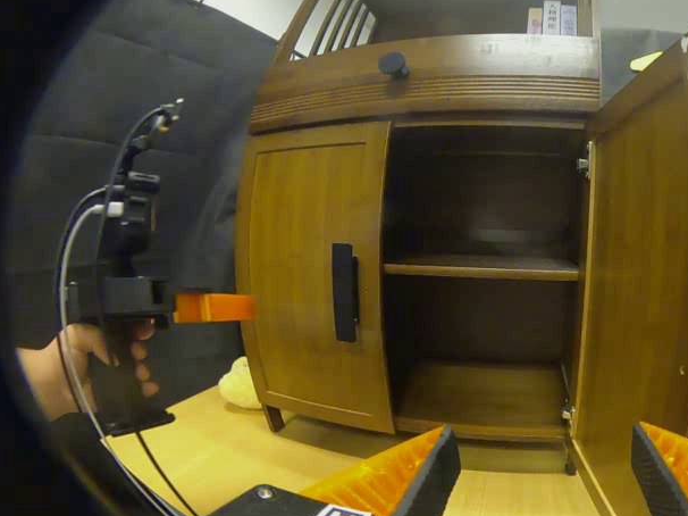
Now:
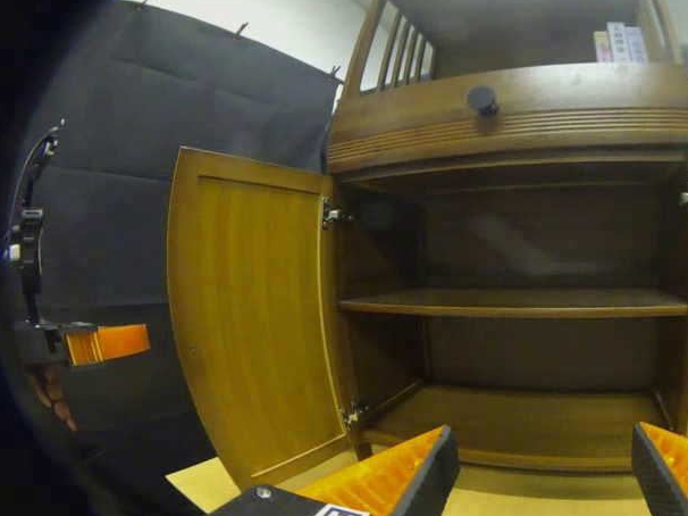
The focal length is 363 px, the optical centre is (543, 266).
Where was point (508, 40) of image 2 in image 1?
[448, 12]
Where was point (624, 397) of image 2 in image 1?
[530, 367]
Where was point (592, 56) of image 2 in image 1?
[521, 29]
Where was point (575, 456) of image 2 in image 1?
[469, 421]
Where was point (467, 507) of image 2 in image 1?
hidden
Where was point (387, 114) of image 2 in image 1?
[309, 77]
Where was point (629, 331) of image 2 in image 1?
[536, 302]
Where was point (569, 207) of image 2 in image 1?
[483, 176]
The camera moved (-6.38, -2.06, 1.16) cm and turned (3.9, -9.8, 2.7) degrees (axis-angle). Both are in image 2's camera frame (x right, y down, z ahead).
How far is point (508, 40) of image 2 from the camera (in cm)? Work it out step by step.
Match in image 1: (448, 12)
Lens distortion: too large to triangulate
Depth: about 84.6 cm
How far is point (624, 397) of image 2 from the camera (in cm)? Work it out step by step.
Match in image 1: (530, 367)
Lens distortion: too large to triangulate
Depth: about 74.5 cm
